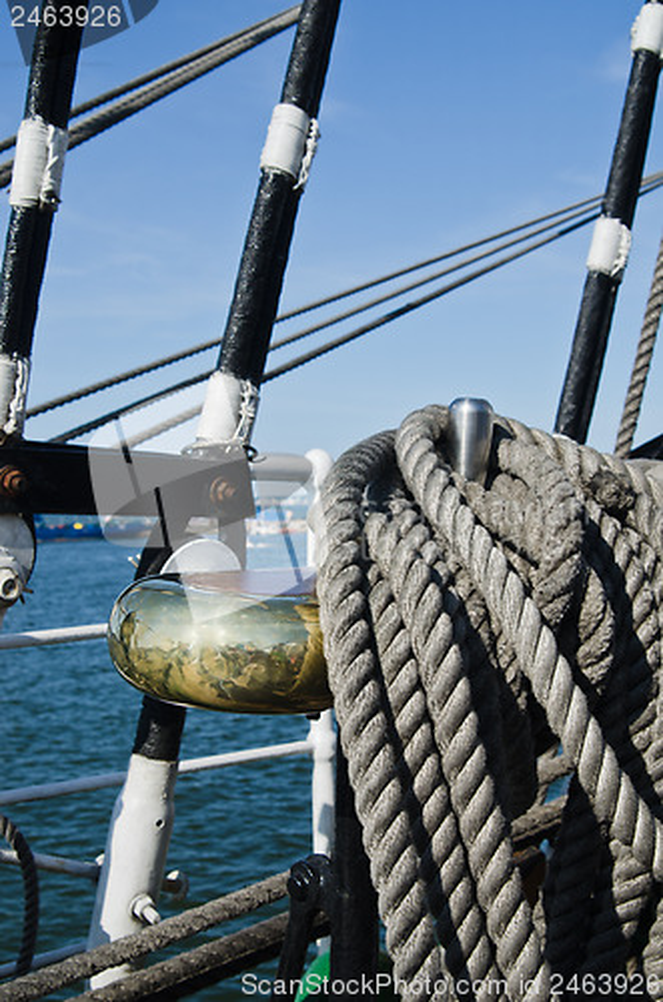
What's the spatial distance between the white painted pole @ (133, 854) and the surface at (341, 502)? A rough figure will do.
1.2 meters
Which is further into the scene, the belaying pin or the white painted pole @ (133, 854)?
the white painted pole
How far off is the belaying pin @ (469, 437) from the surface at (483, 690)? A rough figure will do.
0.3 meters
